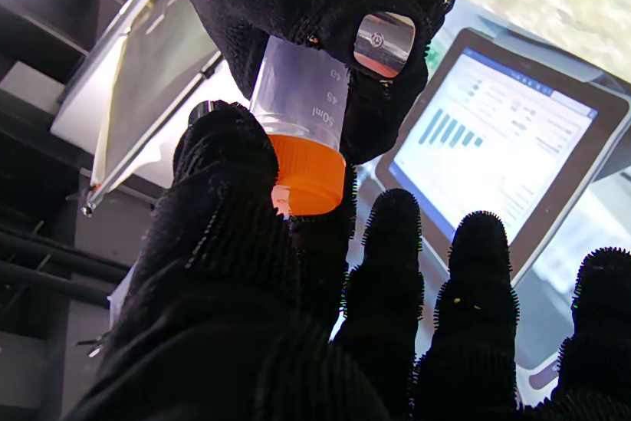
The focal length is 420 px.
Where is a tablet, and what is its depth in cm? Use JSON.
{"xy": [514, 128], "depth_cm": 72.9}
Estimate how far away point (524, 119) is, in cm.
72.6
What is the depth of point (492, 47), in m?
0.84
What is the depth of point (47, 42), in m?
3.50
